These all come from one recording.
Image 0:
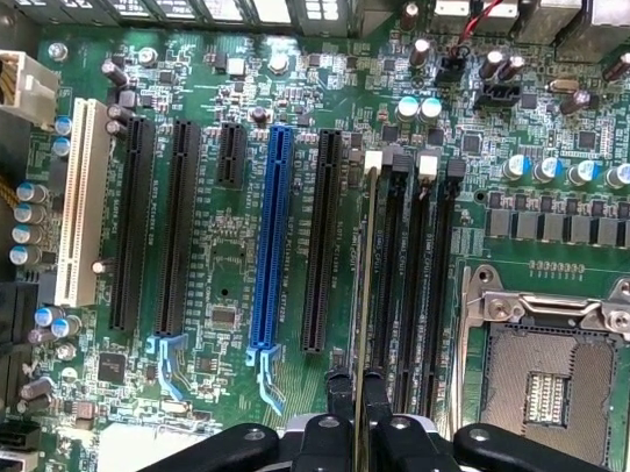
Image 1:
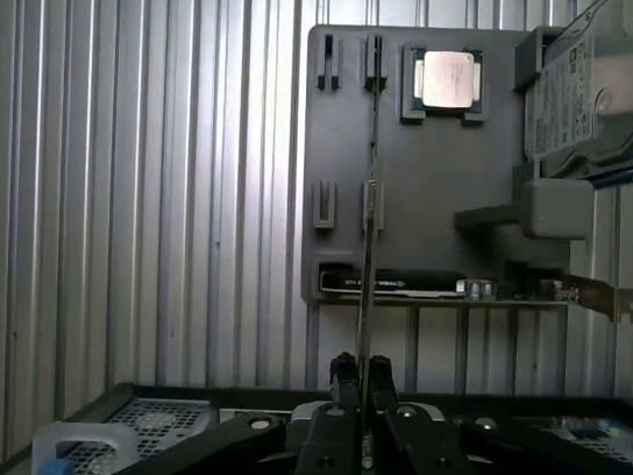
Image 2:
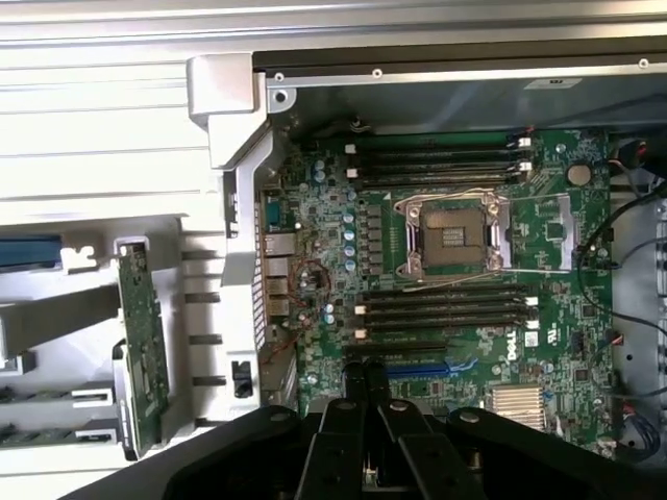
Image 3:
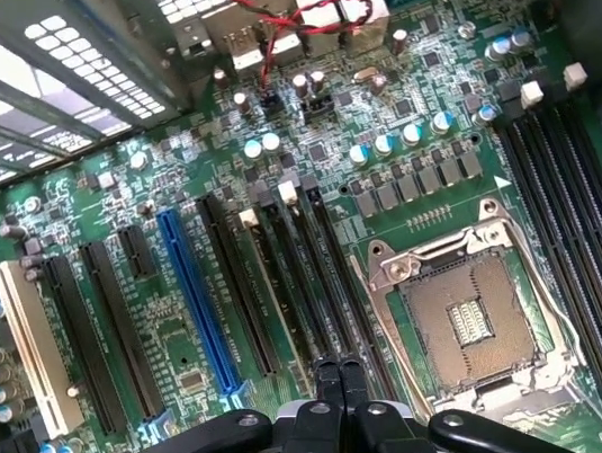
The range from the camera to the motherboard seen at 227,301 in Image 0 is 19.4 cm.
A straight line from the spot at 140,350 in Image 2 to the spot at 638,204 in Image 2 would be 43.4 cm long.
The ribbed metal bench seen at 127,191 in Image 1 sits 36.1 cm from the camera.
